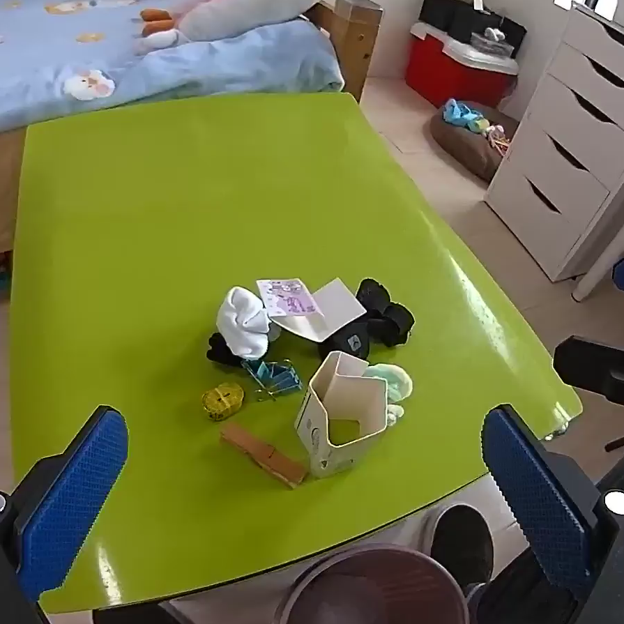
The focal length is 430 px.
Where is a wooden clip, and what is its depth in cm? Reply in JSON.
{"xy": [263, 454], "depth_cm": 26.1}
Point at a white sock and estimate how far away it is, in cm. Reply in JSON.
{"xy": [242, 321], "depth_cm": 27.1}
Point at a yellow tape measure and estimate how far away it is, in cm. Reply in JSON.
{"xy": [222, 402], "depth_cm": 27.9}
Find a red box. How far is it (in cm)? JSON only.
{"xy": [454, 66], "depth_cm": 146.5}
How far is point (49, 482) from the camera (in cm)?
7.2
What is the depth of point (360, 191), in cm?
48.4
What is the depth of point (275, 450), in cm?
26.4
